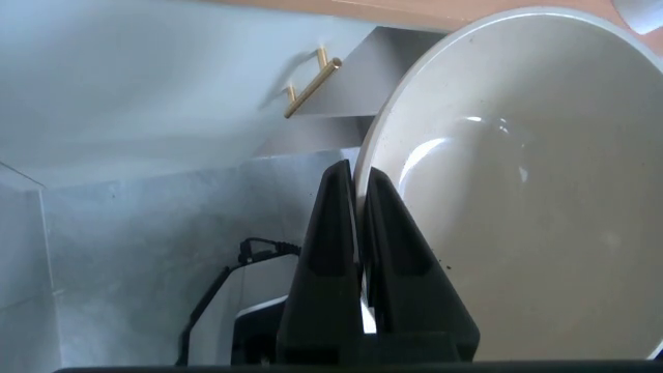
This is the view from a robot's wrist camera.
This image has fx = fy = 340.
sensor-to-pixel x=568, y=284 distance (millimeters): 162
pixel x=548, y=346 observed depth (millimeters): 151
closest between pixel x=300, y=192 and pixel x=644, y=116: pixel x=644, y=116
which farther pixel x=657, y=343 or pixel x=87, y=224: pixel x=87, y=224
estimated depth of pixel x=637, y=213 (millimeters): 150
